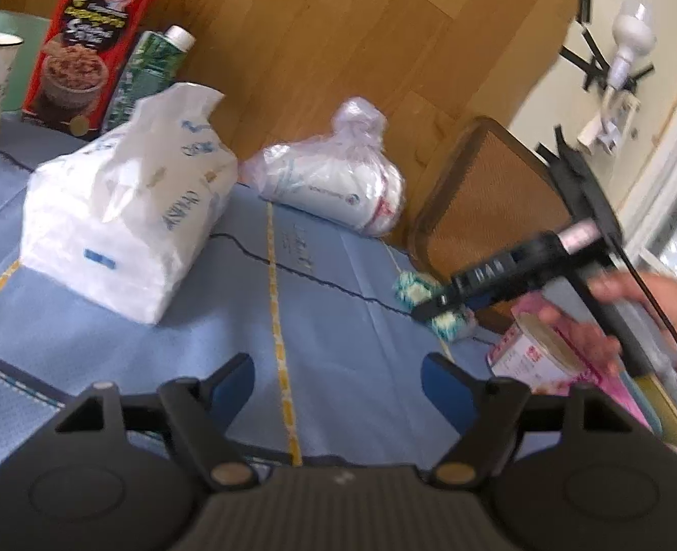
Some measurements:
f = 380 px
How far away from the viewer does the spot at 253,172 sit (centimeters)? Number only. 38.1
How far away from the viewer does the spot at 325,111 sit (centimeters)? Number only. 45.6
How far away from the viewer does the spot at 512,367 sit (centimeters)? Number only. 30.7
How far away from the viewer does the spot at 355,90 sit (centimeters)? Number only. 44.8
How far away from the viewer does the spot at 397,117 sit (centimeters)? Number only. 48.1
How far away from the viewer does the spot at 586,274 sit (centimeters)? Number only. 22.9
